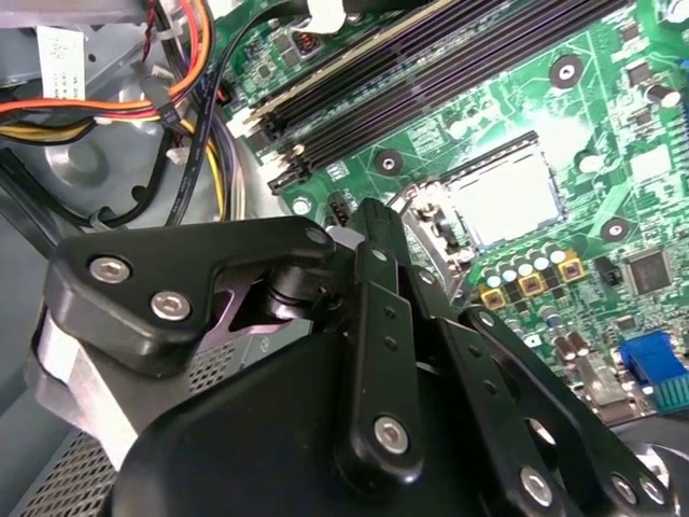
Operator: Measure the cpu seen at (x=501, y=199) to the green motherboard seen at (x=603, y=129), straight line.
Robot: ~0.05 m
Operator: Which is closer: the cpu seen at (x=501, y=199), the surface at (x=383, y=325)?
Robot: The surface at (x=383, y=325) is nearer.
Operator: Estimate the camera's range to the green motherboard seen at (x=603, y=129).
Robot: Maybe 0.17 m.
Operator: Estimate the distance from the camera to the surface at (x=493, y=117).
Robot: It's 0.17 m away.
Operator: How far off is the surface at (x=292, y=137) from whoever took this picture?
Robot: Around 0.18 m.
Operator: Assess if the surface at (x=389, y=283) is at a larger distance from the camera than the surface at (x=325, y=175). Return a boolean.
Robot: false
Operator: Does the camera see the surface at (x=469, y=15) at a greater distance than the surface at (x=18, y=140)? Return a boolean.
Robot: false
